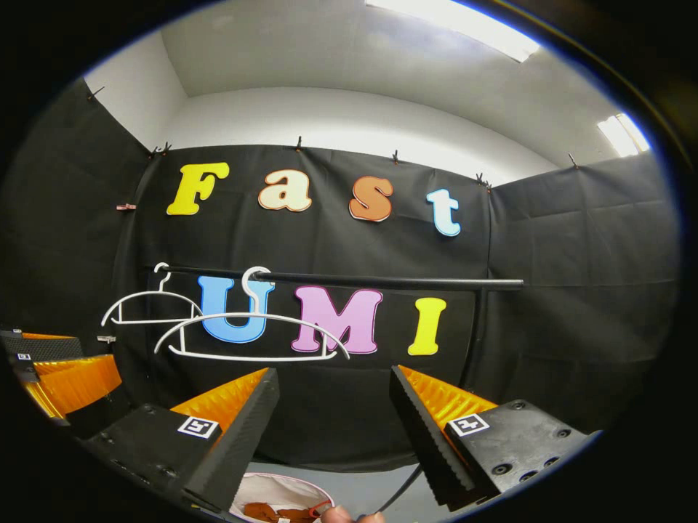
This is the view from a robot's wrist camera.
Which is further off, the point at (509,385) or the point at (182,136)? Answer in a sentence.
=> In this photo, of the point at (509,385) and the point at (182,136), the more distant one is the point at (182,136).
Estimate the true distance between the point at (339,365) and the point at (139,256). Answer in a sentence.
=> The direct distance between the point at (339,365) and the point at (139,256) works out to 102.7cm.
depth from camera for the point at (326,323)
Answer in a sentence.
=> The camera sees the point at (326,323) at a depth of 85.2cm.
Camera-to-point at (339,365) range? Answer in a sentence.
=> Seen from the camera, the point at (339,365) lies at a depth of 82.5cm.
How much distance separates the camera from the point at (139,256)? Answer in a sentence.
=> From the viewpoint of this photo, the point at (139,256) is 72.3cm away.
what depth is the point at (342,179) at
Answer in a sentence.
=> The point at (342,179) has a depth from the camera of 103.4cm.
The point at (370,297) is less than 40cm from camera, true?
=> No.
